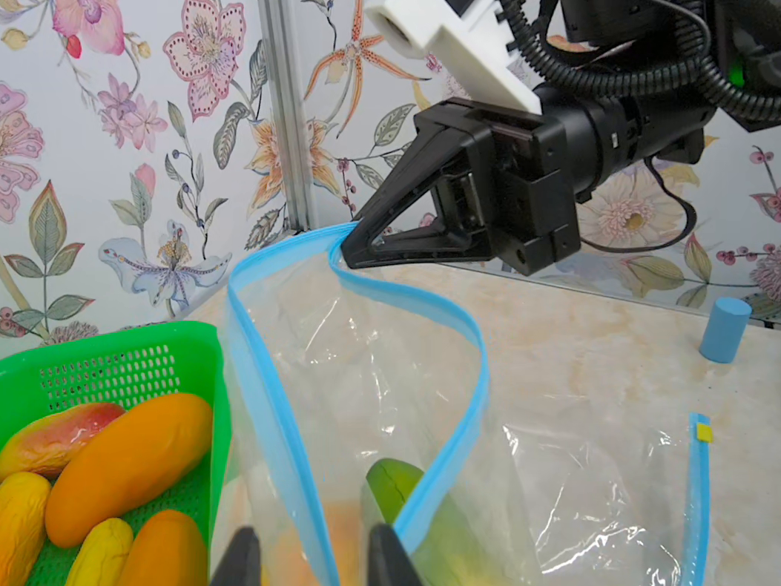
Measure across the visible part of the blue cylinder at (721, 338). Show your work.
True size ≈ 6.4 cm
Endpoints: (713, 360), (736, 298)
Apparent size = √((736 − 713)² + (360 − 298)²) = 66 px
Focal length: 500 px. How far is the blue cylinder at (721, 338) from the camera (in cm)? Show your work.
Distance from the camera = focal length × true size ÷ apparent size = 500 × 6.4 ÷ 66 = 48.5 cm
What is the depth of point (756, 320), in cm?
59.1
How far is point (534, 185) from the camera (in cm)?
21.7
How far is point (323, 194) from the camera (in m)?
0.92
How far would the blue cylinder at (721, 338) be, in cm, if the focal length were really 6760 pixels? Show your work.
Distance from the camera = focal length × true size ÷ apparent size = 6760 × 6.4 ÷ 66 = 655.5 cm
